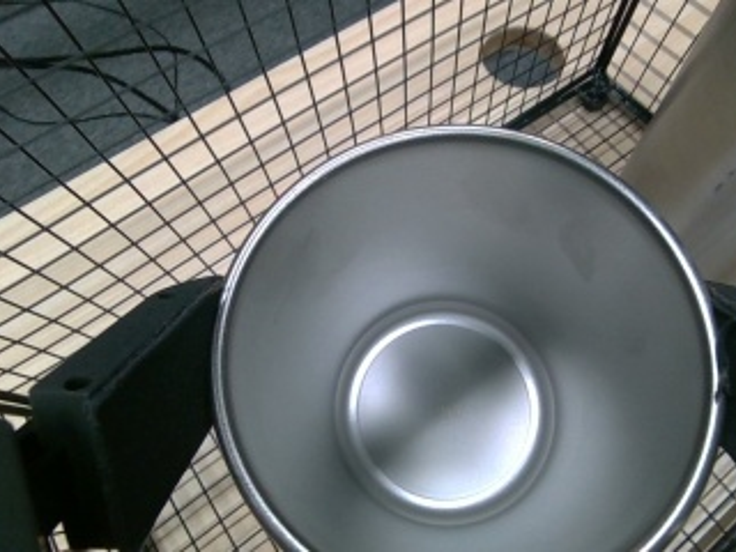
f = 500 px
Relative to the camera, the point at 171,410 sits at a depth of 7 centimeters.
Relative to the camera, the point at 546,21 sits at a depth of 29 centimeters.
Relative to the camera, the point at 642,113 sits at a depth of 26 centimeters.
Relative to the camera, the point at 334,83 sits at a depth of 30 centimeters.
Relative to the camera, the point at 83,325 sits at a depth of 25 centimeters.
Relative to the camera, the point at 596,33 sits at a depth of 30 centimeters.
